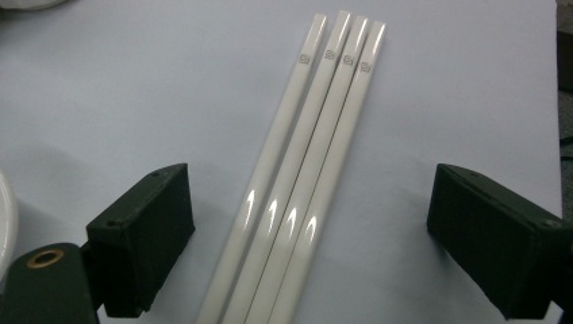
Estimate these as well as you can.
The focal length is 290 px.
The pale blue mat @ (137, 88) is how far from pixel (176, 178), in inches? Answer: 2.9 inches
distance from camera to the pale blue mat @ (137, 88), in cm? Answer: 12.8 centimetres
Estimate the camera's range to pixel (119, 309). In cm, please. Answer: 6.1 centimetres
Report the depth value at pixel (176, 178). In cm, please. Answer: 7.8 centimetres
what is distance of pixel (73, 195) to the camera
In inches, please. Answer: 4.2 inches
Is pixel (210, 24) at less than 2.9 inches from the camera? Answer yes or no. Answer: No
